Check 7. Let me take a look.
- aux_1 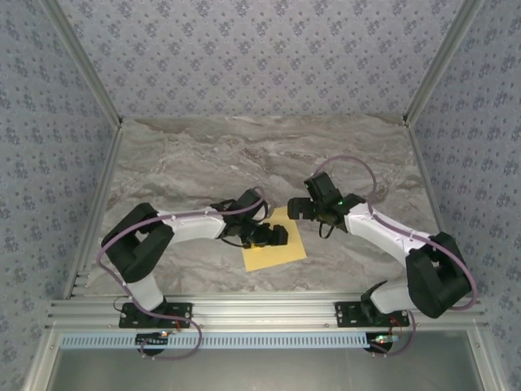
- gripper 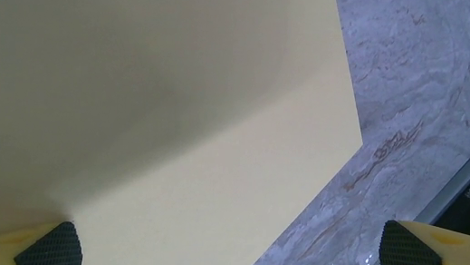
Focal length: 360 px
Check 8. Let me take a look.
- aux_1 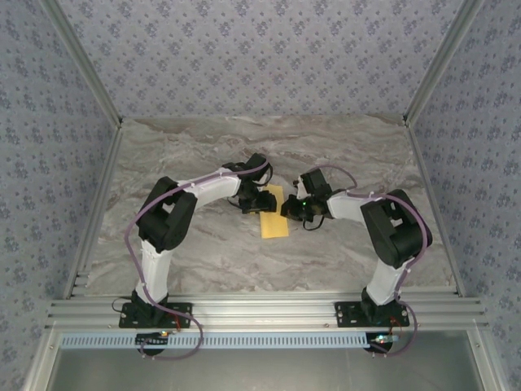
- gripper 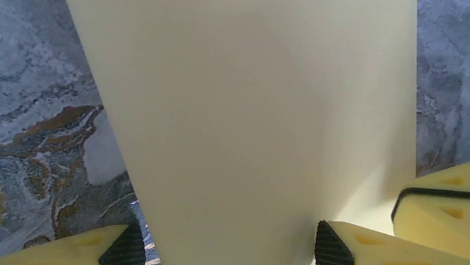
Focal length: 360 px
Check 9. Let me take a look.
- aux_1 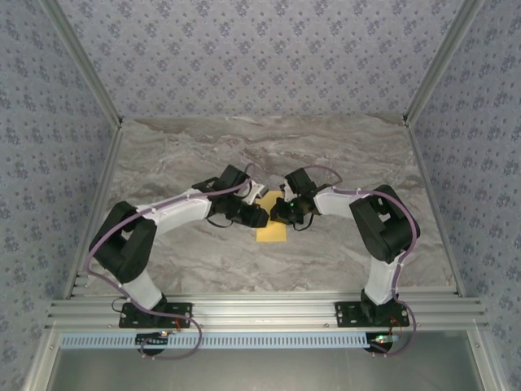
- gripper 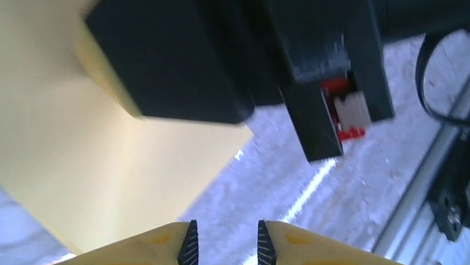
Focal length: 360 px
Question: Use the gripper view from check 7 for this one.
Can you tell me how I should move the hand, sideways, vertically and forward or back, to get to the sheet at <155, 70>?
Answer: left 2.0 centimeters; up 3.9 centimeters; forward 2.1 centimeters

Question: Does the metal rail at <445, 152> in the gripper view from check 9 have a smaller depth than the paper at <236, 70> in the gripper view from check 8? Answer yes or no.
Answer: no

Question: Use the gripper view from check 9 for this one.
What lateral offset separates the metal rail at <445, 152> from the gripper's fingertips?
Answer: right 21.0 centimeters

